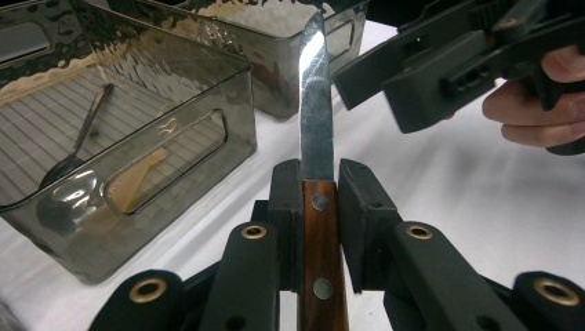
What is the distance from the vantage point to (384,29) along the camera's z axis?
16.86 inches

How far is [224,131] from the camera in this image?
204 millimetres

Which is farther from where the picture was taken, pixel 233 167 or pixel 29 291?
pixel 233 167

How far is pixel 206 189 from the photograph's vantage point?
0.214 meters

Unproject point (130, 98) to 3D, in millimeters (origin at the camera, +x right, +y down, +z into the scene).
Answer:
(-163, -67, 302)

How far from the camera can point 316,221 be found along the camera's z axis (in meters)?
0.093

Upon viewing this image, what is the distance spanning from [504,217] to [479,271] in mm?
53

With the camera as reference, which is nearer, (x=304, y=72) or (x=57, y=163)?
(x=304, y=72)

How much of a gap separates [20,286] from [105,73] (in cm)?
24.6

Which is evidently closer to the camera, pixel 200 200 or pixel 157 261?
pixel 157 261

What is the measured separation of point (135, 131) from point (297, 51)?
0.143 m

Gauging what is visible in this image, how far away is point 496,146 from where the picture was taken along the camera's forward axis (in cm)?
26.0

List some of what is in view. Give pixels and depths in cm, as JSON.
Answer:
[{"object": "spoon", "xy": [76, 151], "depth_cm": 24.7}, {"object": "handle", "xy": [322, 254], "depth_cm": 8.8}, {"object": "blade", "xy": [316, 104], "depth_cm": 11.6}]

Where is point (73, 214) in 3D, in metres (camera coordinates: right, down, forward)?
(-0.101, 0.023, 0.138)

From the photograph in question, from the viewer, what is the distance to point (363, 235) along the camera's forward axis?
0.243ft

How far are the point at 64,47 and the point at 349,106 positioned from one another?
326 mm

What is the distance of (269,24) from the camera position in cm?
40.5

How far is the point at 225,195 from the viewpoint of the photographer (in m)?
0.218
